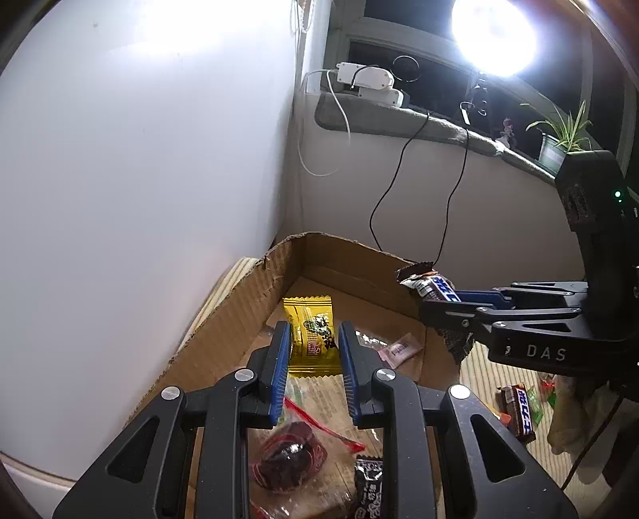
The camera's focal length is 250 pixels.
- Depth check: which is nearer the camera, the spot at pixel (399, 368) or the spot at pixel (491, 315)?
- The spot at pixel (491, 315).
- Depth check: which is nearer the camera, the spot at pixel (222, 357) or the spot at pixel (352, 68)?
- The spot at pixel (222, 357).
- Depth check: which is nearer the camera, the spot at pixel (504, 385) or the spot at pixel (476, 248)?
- The spot at pixel (504, 385).
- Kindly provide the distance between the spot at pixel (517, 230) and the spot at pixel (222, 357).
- 729 millimeters.
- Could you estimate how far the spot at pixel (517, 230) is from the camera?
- 499 millimeters.
